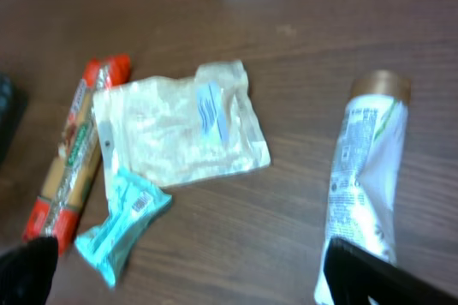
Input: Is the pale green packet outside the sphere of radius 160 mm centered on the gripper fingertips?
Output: Yes
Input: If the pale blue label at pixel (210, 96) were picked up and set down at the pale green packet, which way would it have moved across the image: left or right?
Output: Left
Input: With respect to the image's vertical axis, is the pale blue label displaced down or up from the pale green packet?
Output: Up
